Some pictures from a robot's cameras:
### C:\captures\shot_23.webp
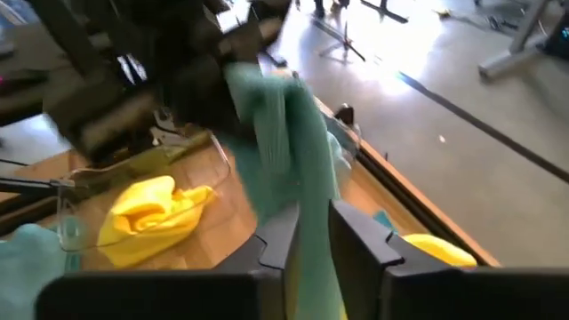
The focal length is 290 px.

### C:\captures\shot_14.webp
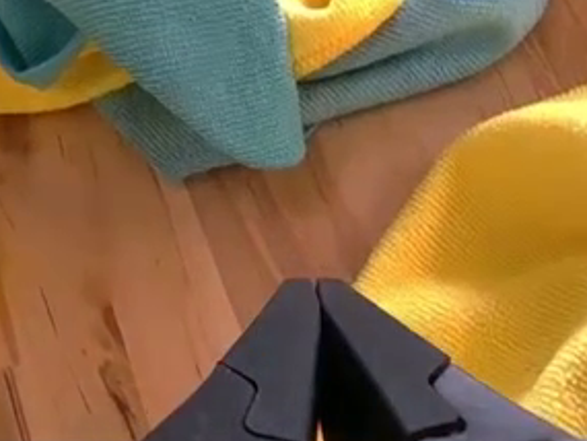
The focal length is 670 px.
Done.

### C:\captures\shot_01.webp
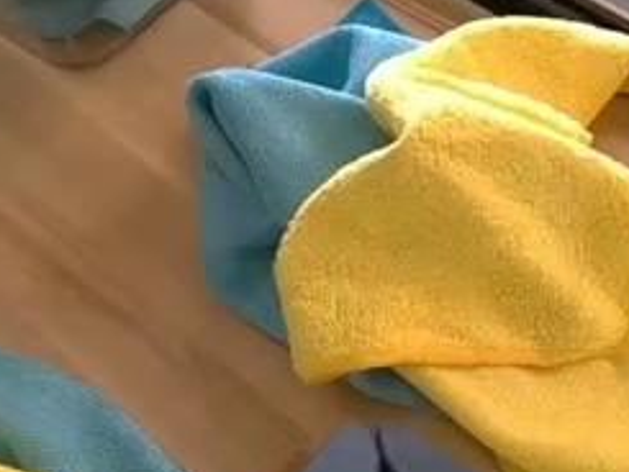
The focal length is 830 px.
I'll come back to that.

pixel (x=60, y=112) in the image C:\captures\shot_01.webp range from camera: 1.4 feet.
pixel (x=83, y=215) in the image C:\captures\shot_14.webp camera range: 0.9 feet.
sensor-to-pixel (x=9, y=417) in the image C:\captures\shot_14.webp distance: 0.8 feet.
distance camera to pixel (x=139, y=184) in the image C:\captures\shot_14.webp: 0.9 feet.
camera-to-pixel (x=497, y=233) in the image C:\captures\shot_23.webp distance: 4.4 feet.
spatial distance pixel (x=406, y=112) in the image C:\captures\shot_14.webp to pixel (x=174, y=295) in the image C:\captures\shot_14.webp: 0.4 feet.
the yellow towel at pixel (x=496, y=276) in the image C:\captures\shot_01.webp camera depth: 1.0 feet.
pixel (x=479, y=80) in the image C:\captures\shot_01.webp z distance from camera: 1.2 feet.
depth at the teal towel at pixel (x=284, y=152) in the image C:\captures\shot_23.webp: 0.5 feet.
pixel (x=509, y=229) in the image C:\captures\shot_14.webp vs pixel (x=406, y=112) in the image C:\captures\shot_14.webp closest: Pixel (x=509, y=229) in the image C:\captures\shot_14.webp.
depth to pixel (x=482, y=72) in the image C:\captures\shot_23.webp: 7.1 feet.
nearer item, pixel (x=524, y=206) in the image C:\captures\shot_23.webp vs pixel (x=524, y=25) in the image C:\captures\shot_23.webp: Pixel (x=524, y=206) in the image C:\captures\shot_23.webp.
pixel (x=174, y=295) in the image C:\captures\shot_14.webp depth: 0.8 feet.
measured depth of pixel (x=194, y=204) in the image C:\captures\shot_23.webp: 1.6 feet.
